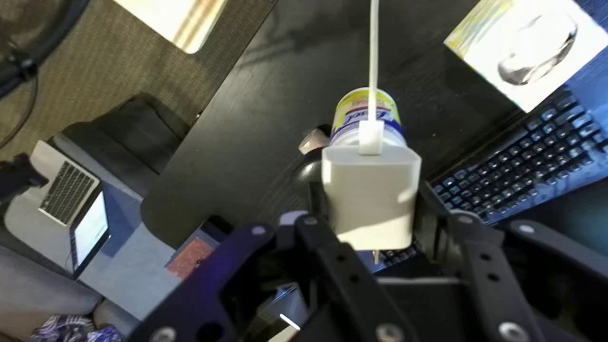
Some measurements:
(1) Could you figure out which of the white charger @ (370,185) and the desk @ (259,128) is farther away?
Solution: desk
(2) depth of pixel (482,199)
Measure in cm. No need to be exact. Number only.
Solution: 61
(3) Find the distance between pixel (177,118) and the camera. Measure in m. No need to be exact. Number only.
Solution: 1.47
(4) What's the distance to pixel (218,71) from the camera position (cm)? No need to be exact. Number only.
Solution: 135
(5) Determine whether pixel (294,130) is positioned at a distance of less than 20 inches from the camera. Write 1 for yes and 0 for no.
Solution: 0
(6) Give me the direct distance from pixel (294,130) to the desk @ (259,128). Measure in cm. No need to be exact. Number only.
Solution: 7
